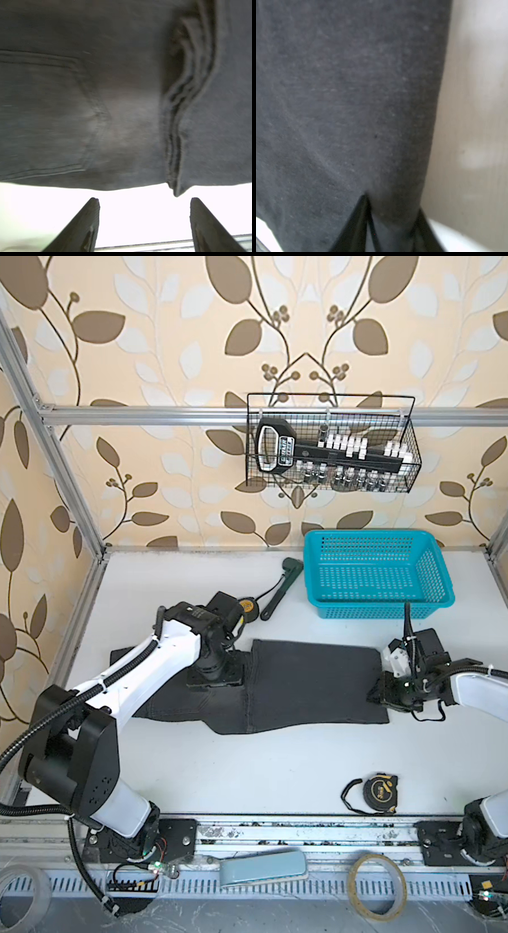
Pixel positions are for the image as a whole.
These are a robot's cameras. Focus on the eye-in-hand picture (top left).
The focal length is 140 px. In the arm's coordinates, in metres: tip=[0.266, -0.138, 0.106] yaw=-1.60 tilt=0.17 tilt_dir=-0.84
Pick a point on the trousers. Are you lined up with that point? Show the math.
Trousers: pixel (53, 98)
Spot straight below the gripper: (135, 151)
Offset right in the picture ≈ -0.075 m
Offset up in the picture ≈ 0.057 m
Picture right, in the arm's axes = (cos(yaw), sin(yaw)) = (cos(-1.60), sin(-1.60)) = (-0.029, -1.000)
Picture up, in the arm's axes = (-sin(yaw), cos(yaw)) = (1.000, -0.029)
Move = offset right × picture right + offset up × picture up = -0.075 × (-0.029, -1.000) + 0.057 × (1.000, -0.029) = (0.059, 0.073) m
New position = tip + move = (0.266, -0.138) + (0.059, 0.073) = (0.325, -0.065) m
Length of the move = √(0.059² + 0.073²) = 0.094 m
Lined up (within 0.02 m)? 0.094 ≥ 0.02, so no
